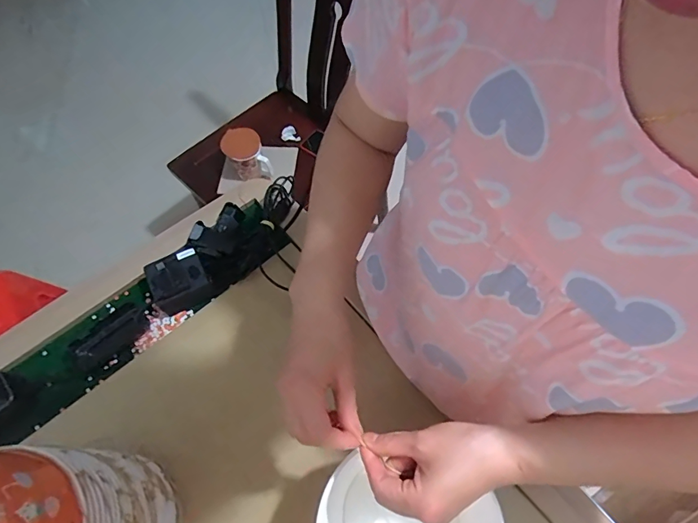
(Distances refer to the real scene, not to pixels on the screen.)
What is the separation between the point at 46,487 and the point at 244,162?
33.09 inches

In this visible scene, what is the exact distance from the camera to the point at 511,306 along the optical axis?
0.305 meters

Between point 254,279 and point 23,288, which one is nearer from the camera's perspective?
point 254,279

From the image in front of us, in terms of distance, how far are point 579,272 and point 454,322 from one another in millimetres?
131

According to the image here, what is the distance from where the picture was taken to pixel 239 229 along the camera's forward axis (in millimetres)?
642

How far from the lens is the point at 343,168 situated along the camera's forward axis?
42.5 cm

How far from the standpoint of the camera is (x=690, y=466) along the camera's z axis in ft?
0.928

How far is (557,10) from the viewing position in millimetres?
201

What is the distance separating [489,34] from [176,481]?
57.2 cm

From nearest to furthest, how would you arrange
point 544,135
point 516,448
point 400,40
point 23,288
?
point 544,135, point 400,40, point 516,448, point 23,288

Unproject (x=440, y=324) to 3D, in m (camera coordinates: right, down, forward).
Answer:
(0.083, 0.057, 0.381)

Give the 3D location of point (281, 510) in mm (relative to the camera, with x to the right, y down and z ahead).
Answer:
(-80, 297, 499)

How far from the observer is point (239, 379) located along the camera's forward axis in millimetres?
583

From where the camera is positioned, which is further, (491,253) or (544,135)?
(491,253)

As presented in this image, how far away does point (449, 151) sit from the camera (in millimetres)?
290

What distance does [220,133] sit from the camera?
1179 mm

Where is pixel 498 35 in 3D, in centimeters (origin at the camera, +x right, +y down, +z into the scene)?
(8.2, -12.3, 22.8)

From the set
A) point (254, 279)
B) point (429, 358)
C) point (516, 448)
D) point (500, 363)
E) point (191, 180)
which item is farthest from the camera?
point (191, 180)

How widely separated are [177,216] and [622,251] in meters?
1.612

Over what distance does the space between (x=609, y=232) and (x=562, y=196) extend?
31mm

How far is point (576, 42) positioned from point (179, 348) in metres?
0.557

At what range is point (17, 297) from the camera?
910mm

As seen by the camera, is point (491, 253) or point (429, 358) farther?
point (429, 358)
